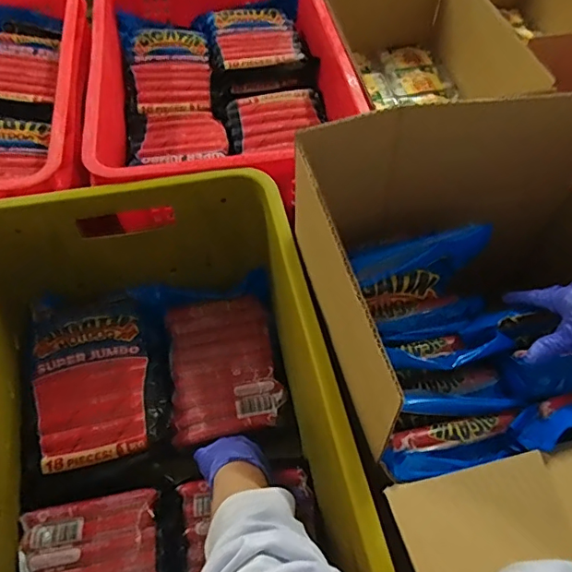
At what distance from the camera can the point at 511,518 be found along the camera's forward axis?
37.7cm

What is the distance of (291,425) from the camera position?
25.03 inches

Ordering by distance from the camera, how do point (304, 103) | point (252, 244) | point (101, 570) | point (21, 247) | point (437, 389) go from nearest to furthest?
point (437, 389) → point (101, 570) → point (21, 247) → point (252, 244) → point (304, 103)

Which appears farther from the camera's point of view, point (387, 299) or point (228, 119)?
point (228, 119)

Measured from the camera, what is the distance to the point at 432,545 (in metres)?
0.369

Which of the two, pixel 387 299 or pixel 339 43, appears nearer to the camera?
pixel 387 299

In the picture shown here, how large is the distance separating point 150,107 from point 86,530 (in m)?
0.596

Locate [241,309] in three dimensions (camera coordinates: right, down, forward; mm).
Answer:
(-63, 33, 727)

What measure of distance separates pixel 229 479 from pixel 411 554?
163 millimetres

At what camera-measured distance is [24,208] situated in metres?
0.577

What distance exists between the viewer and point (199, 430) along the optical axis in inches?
24.25

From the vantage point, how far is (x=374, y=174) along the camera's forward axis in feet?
1.751

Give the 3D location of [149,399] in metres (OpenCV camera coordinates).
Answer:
(-0.163, 0.135, 0.614)

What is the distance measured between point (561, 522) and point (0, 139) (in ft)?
2.617

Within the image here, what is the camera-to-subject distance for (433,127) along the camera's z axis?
1.633 feet

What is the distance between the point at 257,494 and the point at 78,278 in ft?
1.325

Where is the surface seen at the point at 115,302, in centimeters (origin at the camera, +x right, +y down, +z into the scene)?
(-22.7, 2.2, 68.4)

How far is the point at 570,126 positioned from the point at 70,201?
0.546 metres

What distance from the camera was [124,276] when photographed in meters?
0.680

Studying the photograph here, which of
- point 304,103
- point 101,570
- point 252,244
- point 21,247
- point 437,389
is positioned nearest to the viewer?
point 437,389

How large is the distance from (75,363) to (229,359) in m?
0.189

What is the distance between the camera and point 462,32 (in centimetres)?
90.0
